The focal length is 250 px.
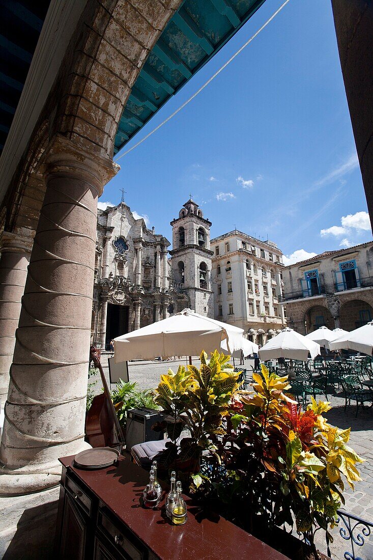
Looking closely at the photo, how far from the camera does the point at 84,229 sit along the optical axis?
272 centimetres

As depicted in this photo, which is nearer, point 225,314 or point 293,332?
point 293,332

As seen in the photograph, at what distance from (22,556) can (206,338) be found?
3.22 meters

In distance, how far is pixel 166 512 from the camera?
1294 millimetres

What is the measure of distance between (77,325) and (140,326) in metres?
24.0

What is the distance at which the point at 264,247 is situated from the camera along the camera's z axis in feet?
131

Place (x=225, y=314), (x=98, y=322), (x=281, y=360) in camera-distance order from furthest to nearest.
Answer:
(x=225, y=314), (x=98, y=322), (x=281, y=360)

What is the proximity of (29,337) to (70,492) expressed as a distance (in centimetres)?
131

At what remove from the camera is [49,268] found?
8.16 ft

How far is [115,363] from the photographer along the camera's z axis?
561cm

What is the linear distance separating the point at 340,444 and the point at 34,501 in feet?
7.89

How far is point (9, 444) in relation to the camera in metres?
2.23

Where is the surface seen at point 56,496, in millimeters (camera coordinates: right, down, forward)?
(-1112, 1848, 2125)

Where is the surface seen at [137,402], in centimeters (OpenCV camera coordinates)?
(-88, 222, 449)

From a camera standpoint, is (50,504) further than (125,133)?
No

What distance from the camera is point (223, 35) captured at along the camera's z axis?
357 cm

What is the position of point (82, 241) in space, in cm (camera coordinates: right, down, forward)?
(-112, -42, 268)

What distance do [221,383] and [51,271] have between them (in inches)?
75.7

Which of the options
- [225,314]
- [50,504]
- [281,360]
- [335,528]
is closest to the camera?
[50,504]

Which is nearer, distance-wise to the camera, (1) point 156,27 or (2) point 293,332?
(1) point 156,27

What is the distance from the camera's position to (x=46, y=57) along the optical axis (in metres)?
3.87

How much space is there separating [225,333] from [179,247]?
2905cm

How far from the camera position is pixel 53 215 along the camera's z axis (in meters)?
2.64
